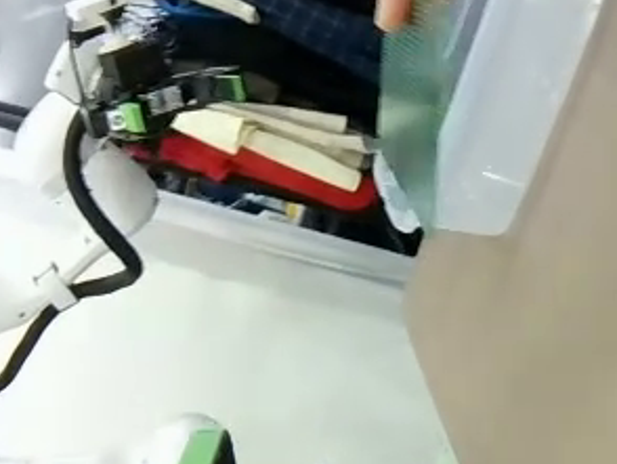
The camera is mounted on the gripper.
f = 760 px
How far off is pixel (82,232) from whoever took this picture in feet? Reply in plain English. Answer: 2.8 feet or so.
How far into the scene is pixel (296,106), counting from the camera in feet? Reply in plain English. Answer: Maybe 6.3 feet.
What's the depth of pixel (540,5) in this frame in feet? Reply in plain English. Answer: Around 1.9 feet.
